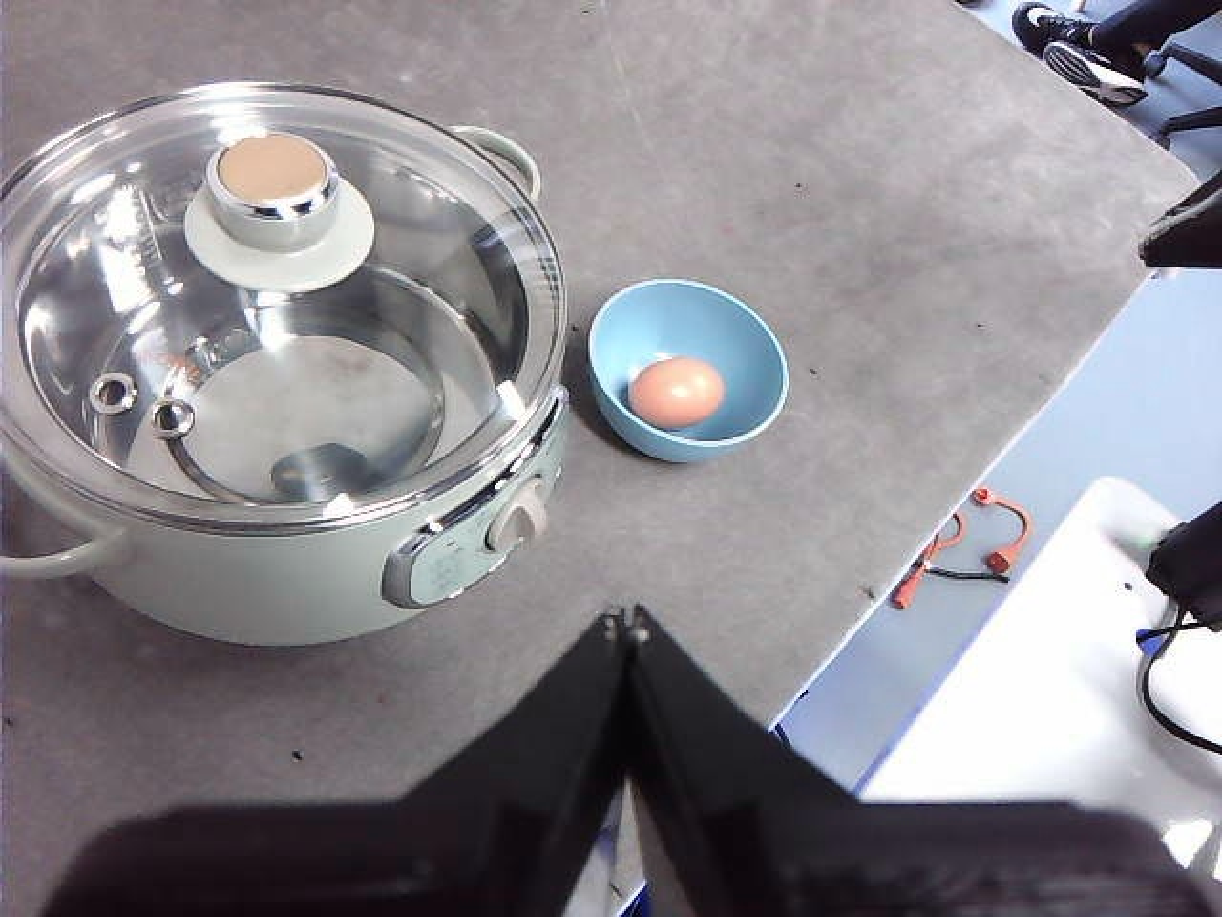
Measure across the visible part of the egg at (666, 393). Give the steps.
Actual span ~ 5.6 cm
Edges: (629, 393), (722, 393)
Apparent span = 722 - 629 = 93 px
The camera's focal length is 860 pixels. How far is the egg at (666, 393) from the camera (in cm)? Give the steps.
Depth = focal length * actual span / apparent span = 860 * 5.6 / 93 = 51.8 cm
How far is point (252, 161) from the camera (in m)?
0.329
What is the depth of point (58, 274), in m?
0.371
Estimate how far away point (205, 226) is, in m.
0.341
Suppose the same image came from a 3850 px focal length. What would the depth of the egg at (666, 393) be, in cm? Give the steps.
Depth = focal length * actual span / apparent span = 3850 * 5.6 / 93 = 231.8 cm
